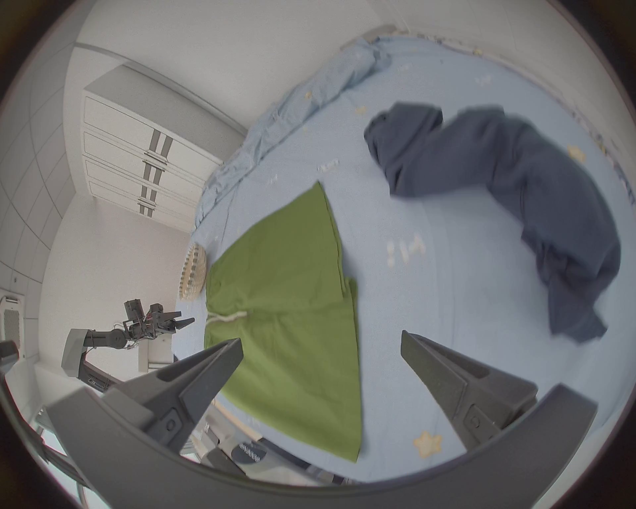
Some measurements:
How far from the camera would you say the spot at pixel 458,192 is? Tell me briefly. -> The spot at pixel 458,192 appears at a camera distance of 17.6cm.
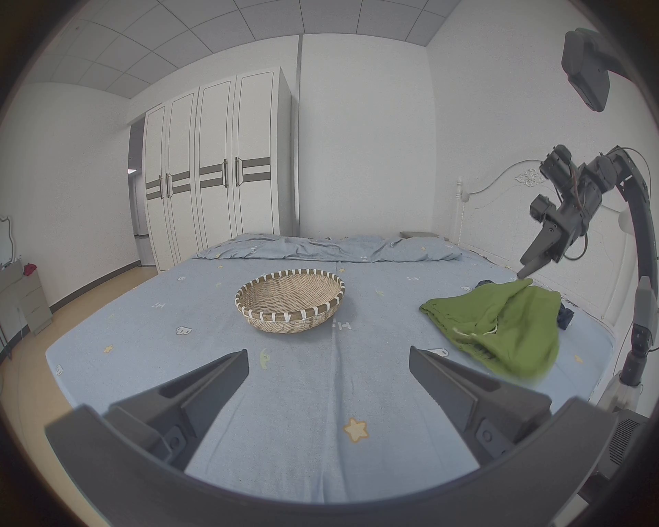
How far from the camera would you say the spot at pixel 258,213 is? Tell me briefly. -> The spot at pixel 258,213 appears at a camera distance of 137.5cm.
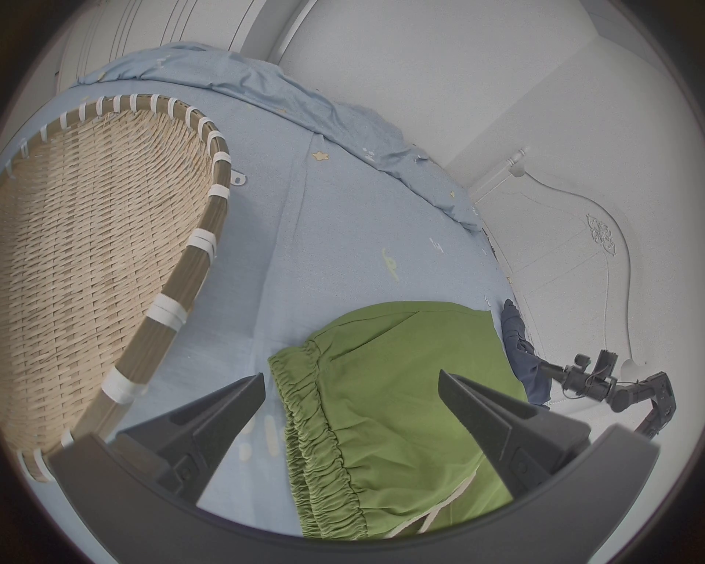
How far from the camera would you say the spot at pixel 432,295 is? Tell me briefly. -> The spot at pixel 432,295 appears at a camera distance of 29.2cm.
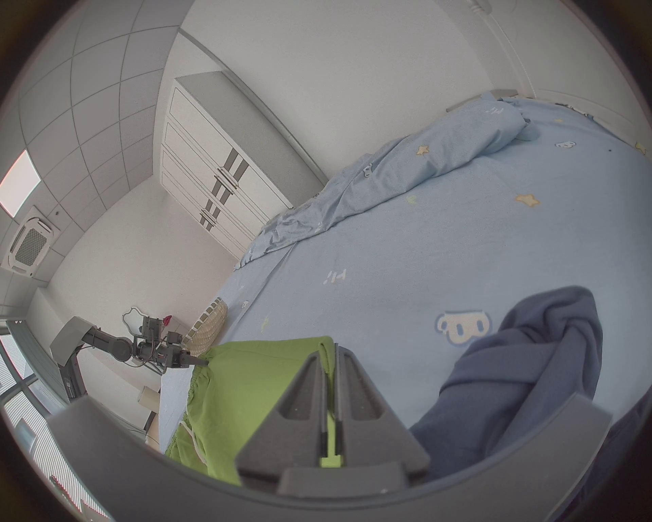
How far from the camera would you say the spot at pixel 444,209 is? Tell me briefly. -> The spot at pixel 444,209 appears at a camera distance of 25.6cm.
